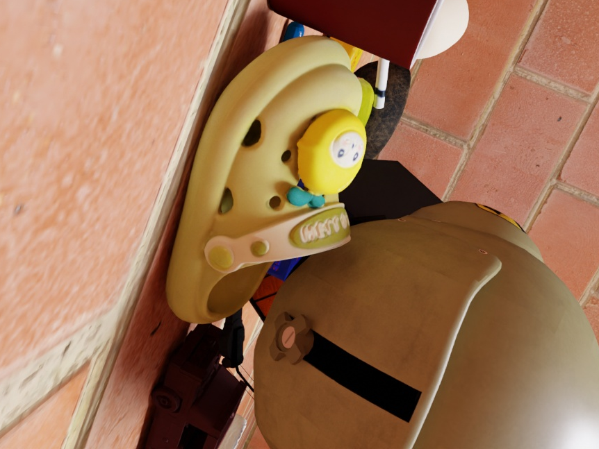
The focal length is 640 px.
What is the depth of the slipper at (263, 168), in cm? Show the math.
Edges: (303, 36), (236, 312)
Real size parallel to the image plane ≈ 15.9 cm
Size in pixels = sqrt((303 - 236)^2 + (312 - 36)^2) = 284 px
Distance from the camera = focal length * real size / size in pixels = 640 * 15.9 / 284 = 35.8 cm
